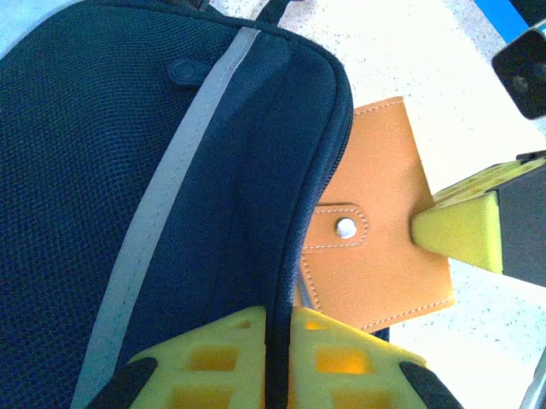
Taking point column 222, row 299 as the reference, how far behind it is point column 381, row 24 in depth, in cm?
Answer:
24.9
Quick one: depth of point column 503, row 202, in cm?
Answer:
13.1
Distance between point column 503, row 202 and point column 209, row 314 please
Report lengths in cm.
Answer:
12.0
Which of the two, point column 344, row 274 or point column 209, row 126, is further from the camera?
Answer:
point column 344, row 274
